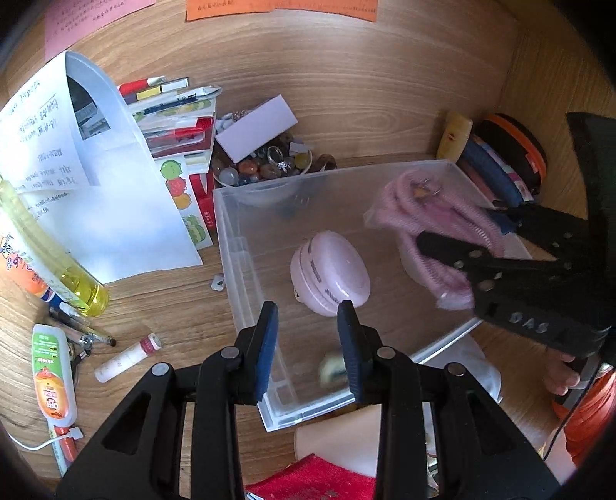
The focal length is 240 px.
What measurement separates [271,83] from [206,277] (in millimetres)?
220

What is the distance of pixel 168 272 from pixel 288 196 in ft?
0.466

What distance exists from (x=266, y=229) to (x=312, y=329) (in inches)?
4.11

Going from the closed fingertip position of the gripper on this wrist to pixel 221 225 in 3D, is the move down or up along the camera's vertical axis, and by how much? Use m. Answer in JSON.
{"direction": "up", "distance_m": 0.051}

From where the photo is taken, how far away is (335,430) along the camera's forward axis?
10.4 cm

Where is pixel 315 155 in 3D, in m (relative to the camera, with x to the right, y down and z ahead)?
(0.010, -0.132, 0.313)

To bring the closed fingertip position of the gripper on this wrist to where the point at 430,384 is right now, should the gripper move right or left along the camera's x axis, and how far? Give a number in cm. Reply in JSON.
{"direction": "right", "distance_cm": 4.1}

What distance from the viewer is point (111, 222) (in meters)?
0.141

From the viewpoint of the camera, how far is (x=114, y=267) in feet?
0.590

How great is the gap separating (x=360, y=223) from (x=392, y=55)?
229 mm

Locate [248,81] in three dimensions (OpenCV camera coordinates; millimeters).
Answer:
(-65, -183, 205)

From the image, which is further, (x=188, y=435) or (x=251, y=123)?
(x=251, y=123)

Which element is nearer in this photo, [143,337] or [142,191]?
[142,191]

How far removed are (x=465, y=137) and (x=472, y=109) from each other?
0.097 metres

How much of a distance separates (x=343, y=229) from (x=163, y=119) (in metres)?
0.195

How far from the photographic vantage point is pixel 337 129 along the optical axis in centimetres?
29.2

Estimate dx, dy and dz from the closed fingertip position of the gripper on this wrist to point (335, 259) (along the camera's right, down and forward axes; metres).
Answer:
(0.018, -0.028, 0.023)

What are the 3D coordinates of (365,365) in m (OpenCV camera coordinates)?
(0.019, 0.039, 0.070)

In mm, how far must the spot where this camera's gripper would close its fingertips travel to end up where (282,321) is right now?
67

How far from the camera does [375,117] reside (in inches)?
11.41

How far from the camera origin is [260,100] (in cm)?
22.9

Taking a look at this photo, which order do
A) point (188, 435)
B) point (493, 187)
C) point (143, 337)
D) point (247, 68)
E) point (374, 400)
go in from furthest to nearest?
1. point (493, 187)
2. point (247, 68)
3. point (143, 337)
4. point (188, 435)
5. point (374, 400)

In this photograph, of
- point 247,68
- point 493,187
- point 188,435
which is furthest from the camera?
point 493,187

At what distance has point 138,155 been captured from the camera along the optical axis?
0.109m

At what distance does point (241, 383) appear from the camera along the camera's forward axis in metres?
0.065

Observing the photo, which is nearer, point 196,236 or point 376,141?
point 196,236

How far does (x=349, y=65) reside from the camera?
21.9 centimetres
